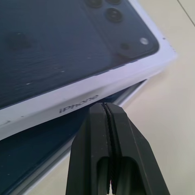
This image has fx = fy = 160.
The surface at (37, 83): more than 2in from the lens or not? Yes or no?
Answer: Yes.
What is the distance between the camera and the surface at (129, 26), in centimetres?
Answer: 14.0cm.
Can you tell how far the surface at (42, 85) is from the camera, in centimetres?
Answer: 9.6cm.
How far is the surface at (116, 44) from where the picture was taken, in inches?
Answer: 5.0in.
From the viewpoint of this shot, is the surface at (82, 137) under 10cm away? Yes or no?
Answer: Yes.
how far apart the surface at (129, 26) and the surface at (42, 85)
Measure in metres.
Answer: 0.093m.
